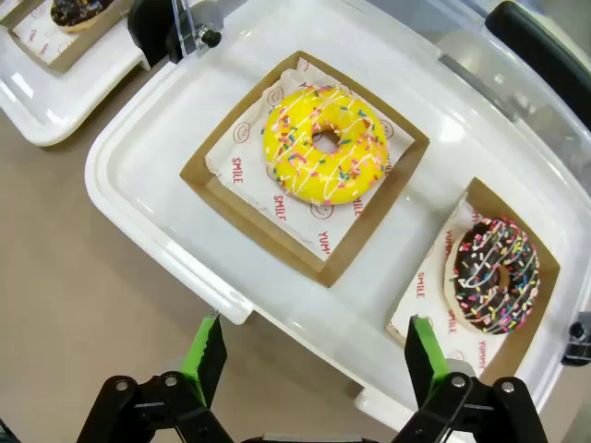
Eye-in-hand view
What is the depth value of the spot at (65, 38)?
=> 252 mm
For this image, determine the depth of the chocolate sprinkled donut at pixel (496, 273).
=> 226 mm
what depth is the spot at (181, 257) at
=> 221 mm
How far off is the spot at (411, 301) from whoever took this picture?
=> 250 mm
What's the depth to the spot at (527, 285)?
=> 226 mm
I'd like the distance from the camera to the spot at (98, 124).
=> 255 mm
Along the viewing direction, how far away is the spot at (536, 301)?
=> 243 mm
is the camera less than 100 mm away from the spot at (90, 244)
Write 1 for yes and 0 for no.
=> 0
